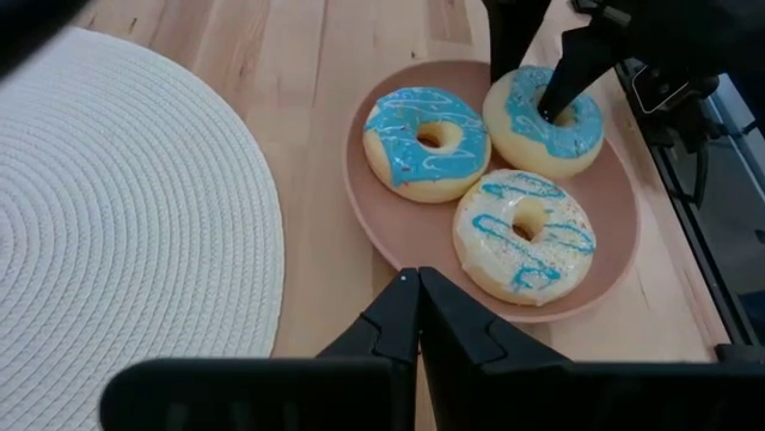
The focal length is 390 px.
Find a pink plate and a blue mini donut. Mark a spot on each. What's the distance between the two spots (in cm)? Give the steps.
Pink plate: at (408, 226), depth ~ 23.1 cm
Blue mini donut: at (428, 174), depth ~ 22.6 cm
Offset in the image plane ~ 3.3 cm
Depth offset = 23.1 - 22.6 = 0.5 cm
Distance = sqrt(offset in the image plane**2 + depth offset**2) = sqrt(3.3**2 + 0.5**2) = 3.3 cm
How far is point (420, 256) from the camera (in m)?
0.22
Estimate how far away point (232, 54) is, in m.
0.29
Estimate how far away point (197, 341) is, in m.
0.19
